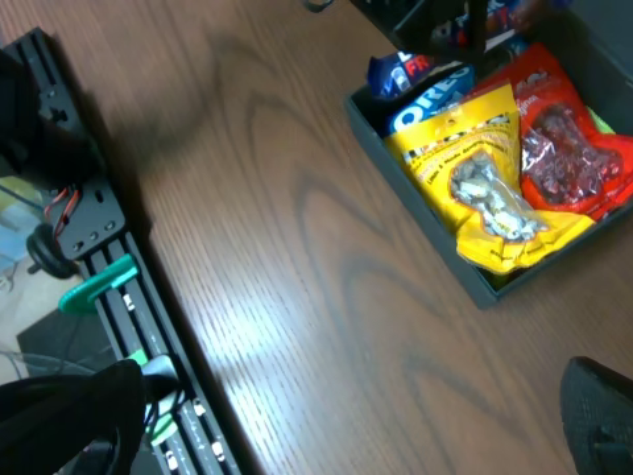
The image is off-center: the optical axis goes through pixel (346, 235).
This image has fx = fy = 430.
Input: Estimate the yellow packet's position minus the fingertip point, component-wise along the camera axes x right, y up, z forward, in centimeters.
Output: (8.3, 9.8, 22.4)
